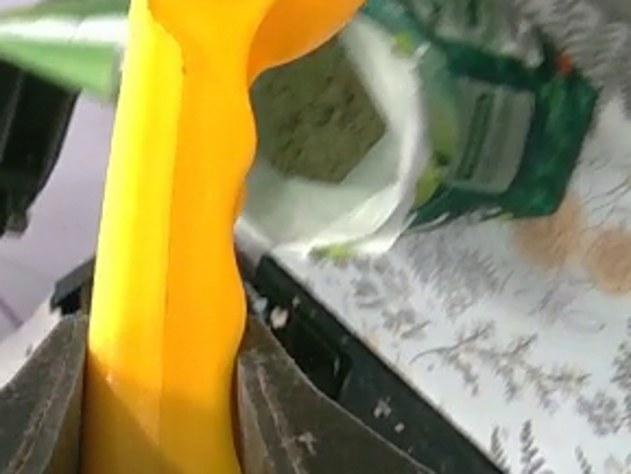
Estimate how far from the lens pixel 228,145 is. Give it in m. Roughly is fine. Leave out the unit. 0.14
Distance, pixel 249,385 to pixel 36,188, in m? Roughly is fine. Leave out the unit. 0.28
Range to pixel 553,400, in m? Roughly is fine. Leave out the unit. 0.41
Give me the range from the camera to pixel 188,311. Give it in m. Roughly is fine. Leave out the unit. 0.12
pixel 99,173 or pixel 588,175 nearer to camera pixel 588,175
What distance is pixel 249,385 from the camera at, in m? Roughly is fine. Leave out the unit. 0.11
